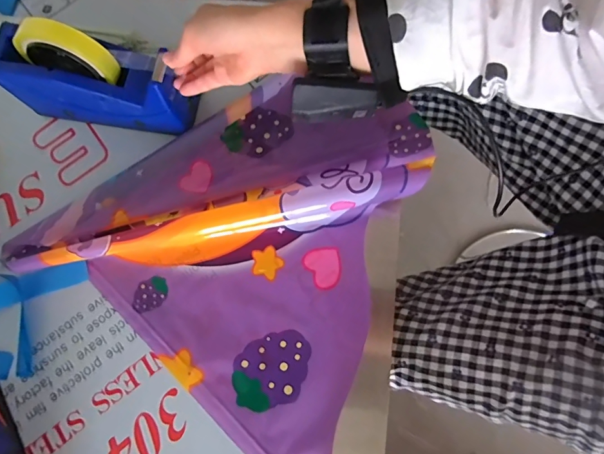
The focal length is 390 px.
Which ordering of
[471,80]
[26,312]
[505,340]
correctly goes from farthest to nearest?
[26,312], [505,340], [471,80]

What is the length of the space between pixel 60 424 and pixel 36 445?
0.104ft

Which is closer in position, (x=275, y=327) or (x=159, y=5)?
(x=275, y=327)

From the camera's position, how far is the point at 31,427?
0.421m

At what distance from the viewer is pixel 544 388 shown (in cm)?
38.1

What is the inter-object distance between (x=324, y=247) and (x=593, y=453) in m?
0.331

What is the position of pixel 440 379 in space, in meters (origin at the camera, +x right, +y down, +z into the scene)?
(0.146, 0.161, 0.426)

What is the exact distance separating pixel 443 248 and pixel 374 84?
0.712 meters

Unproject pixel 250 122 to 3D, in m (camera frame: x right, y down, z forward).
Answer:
(-0.063, -0.127, 0.472)

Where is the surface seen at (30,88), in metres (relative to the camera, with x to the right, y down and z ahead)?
(-0.297, -0.151, 0.419)

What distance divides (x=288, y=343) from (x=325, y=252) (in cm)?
10.7

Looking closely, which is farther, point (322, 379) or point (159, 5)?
point (159, 5)

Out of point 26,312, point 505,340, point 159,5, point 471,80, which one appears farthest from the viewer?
point 159,5

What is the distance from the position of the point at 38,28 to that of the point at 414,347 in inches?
19.75

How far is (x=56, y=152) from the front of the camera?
0.489 m

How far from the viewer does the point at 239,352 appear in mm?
430

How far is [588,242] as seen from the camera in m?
0.406

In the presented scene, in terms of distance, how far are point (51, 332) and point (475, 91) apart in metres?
0.490

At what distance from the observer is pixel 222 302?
1.447 ft

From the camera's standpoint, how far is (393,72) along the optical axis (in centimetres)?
29.5

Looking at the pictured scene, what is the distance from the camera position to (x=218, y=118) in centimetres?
47.1

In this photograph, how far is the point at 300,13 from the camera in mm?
302
